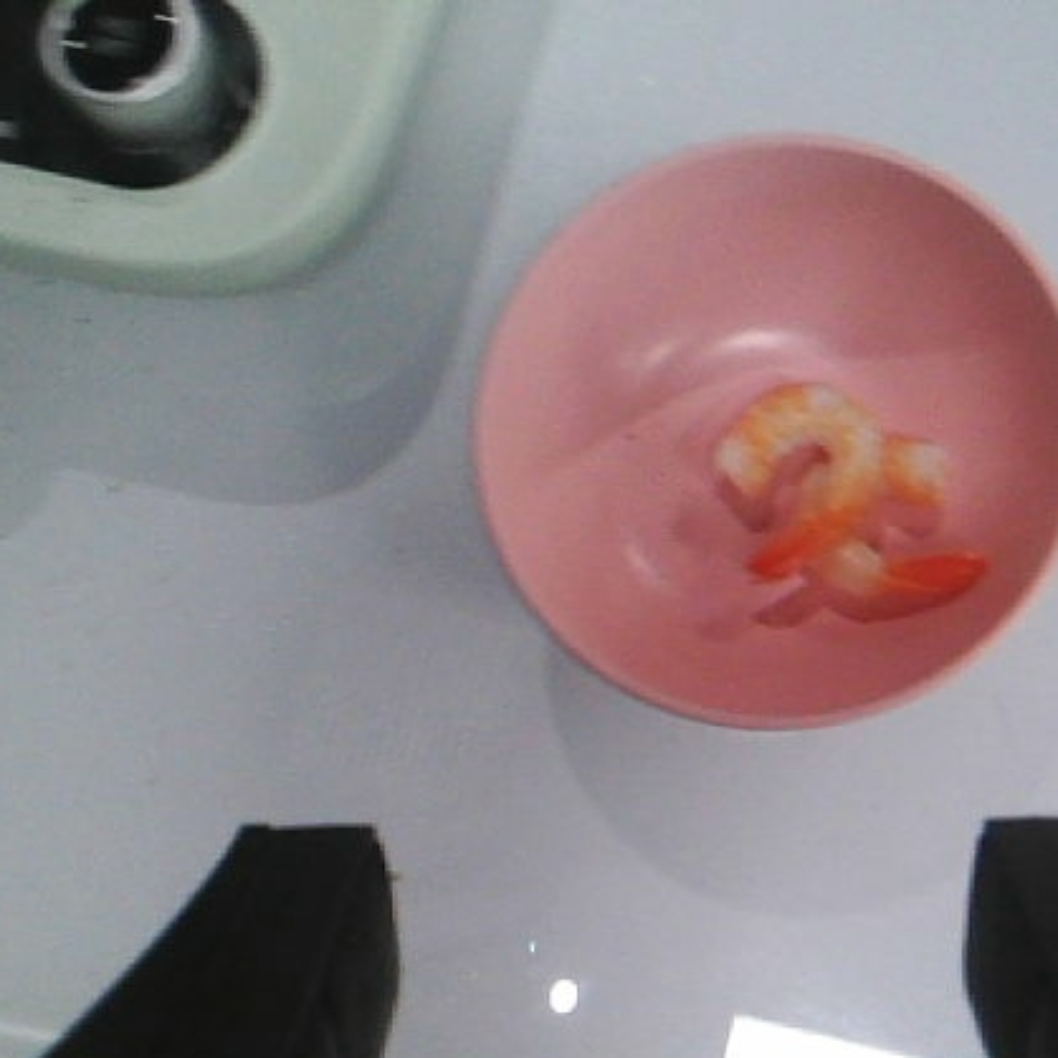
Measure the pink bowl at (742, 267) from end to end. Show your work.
Real span ≈ 13.6 cm
Edges: (567, 646), (993, 220)
Span in pixels = √((993 − 567)² + (646 − 220)²) = 602 px
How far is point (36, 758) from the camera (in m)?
0.321
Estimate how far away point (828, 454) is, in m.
0.314
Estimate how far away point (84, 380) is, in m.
0.338
